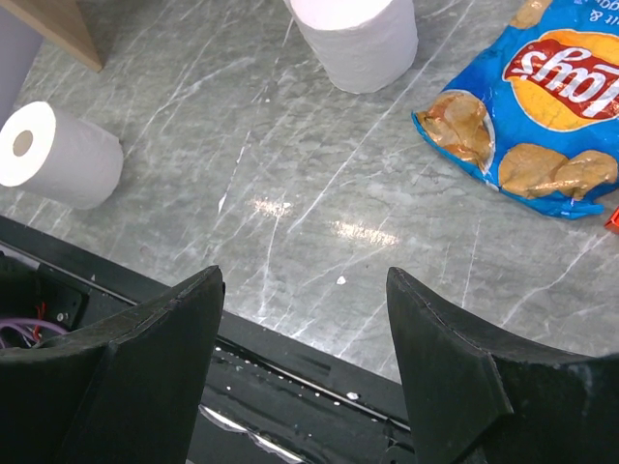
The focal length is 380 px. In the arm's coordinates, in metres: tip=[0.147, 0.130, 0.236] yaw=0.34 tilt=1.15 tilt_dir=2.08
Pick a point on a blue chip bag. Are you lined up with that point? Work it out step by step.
Blue chip bag: pixel (525, 120)
Going straight down, the gripper lands at: (400, 305)
Gap right in the picture ≈ 0.123 m
Gap up in the picture ≈ 0.159 m
Picture right, in the arm's axes = (cos(yaw), sin(yaw)) = (cos(0.34), sin(0.34)) = (0.943, 0.333)
Picture up, in the arm's axes = (-sin(yaw), cos(yaw)) = (-0.333, 0.943)
Move = gap right · picture right + gap up · picture up = 0.123 · (0.943, 0.333) + 0.159 · (-0.333, 0.943) = (0.063, 0.191) m
New position = tip + move = (0.147, 0.130) + (0.063, 0.191) = (0.210, 0.321) m
Length of the move = √(0.063² + 0.191²) = 0.201 m
Lined up (within 0.02 m)? 0.201 ≥ 0.02, so no
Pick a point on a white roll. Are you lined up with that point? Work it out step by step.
White roll: pixel (61, 159)
Going straight down, the gripper lands at: (400, 305)
Gap right in the picture ≈ -0.380 m
Gap up in the picture ≈ 0.175 m
Picture right, in the arm's axes = (cos(yaw), sin(yaw)) = (cos(0.34), sin(0.34)) = (0.943, 0.333)
Picture up, in the arm's axes = (-sin(yaw), cos(yaw)) = (-0.333, 0.943)
Move = gap right · picture right + gap up · picture up = -0.380 · (0.943, 0.333) + 0.175 · (-0.333, 0.943) = (-0.417, 0.038) m
New position = tip + move = (0.147, 0.130) + (-0.417, 0.038) = (-0.270, 0.168) m
Length of the move = √((-0.417)² + 0.038²) = 0.419 m
Lined up (within 0.02 m)? 0.419 ≥ 0.02, so no
